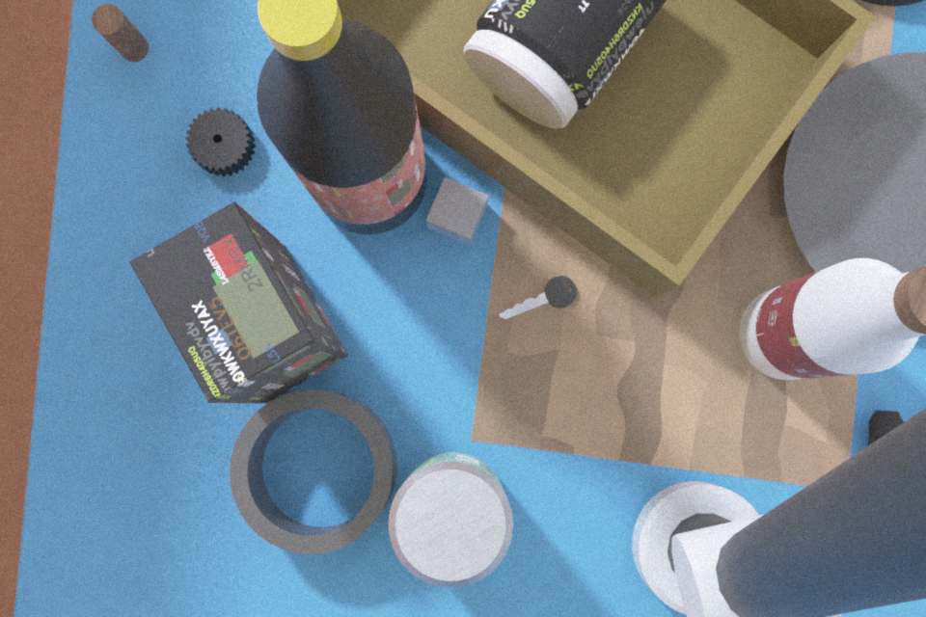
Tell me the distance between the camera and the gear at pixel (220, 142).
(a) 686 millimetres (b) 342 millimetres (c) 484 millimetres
a
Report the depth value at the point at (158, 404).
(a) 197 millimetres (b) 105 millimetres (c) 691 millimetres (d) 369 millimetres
c
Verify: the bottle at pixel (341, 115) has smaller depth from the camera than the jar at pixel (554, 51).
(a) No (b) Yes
b
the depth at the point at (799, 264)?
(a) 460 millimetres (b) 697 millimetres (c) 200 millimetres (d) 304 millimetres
b
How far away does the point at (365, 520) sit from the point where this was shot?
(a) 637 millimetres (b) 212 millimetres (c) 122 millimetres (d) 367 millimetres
a
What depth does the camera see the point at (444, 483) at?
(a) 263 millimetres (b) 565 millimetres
b
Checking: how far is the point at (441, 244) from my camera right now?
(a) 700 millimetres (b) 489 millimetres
a
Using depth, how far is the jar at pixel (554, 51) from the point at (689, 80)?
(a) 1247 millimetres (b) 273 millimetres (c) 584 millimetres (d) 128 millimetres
d
